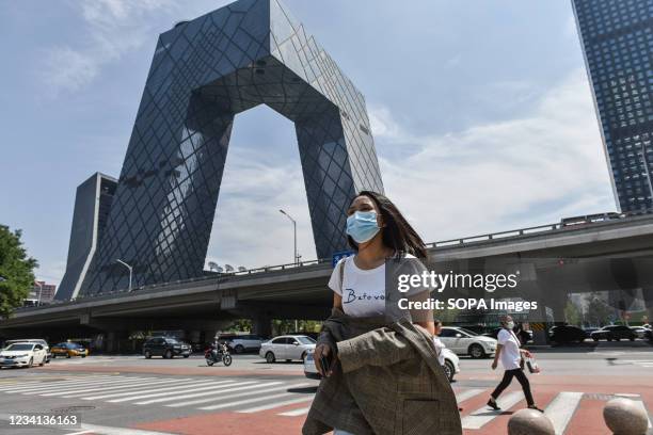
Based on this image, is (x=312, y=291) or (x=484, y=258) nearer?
(x=484, y=258)

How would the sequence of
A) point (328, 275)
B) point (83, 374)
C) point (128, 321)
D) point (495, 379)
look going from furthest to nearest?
1. point (128, 321)
2. point (328, 275)
3. point (83, 374)
4. point (495, 379)

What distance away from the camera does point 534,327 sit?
29.2 metres

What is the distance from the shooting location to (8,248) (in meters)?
37.8

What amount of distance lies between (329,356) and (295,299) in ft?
147

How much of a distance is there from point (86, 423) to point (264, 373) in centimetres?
1152

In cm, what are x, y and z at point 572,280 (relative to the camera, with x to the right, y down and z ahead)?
(775, 200, 1419)

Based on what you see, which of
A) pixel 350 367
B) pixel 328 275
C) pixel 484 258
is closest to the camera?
pixel 350 367

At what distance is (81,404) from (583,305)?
12398mm

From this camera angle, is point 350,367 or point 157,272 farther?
point 157,272

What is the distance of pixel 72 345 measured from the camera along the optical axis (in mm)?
41500

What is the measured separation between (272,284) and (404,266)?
39156 mm

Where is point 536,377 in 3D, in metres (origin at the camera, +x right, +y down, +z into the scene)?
(6.25, 4.79, 13.42)

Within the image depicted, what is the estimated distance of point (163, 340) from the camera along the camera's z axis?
1383 inches

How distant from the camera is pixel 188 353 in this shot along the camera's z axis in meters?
35.4

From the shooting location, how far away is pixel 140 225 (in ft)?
245

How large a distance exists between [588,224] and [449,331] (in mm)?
11425

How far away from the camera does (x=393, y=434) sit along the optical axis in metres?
2.25

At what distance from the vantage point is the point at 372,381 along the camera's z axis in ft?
7.58

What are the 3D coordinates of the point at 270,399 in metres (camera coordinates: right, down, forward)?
(-1.35, 4.39, 10.86)

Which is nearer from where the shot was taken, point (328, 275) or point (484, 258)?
point (484, 258)

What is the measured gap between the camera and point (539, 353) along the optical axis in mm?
24281

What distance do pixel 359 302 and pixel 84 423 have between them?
763cm
